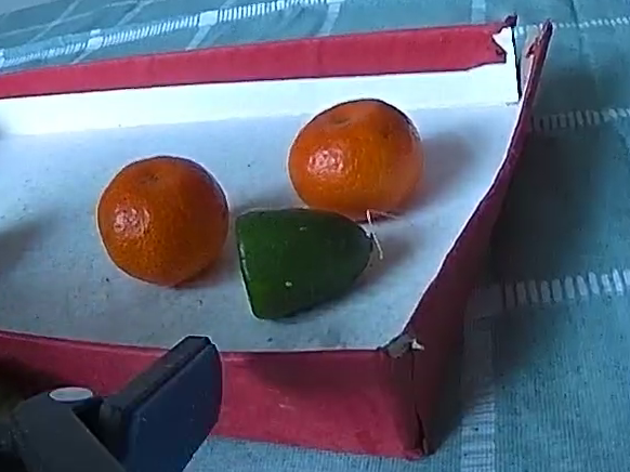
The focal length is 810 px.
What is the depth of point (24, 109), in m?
0.400
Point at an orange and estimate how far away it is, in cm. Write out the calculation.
Location: (163, 209)
Edge pixels: (142, 280), (183, 158)
Apparent size = sqrt((183 - 142)**2 + (280 - 158)**2) = 129 px
Actual size ~ 4.2 cm
Distance = focal length * actual size / apparent size = 810 * 4.2 / 129 = 26.4 cm
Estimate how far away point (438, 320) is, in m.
0.192
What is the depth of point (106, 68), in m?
0.381
